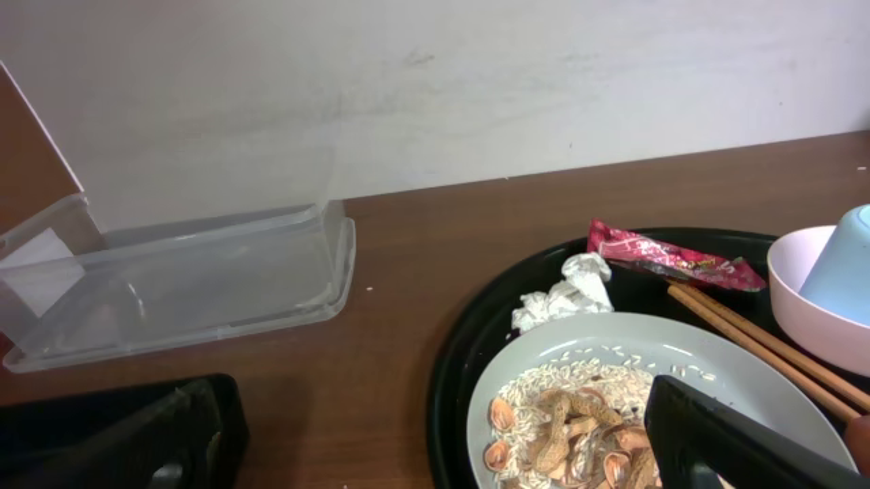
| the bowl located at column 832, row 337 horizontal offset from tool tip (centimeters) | 23.8 to the right |
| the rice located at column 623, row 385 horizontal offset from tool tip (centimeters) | 11.6 to the right |
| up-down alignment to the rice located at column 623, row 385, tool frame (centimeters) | 12.6 down |
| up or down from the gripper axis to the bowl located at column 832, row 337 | down |
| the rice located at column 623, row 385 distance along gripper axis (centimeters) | 13.7 |
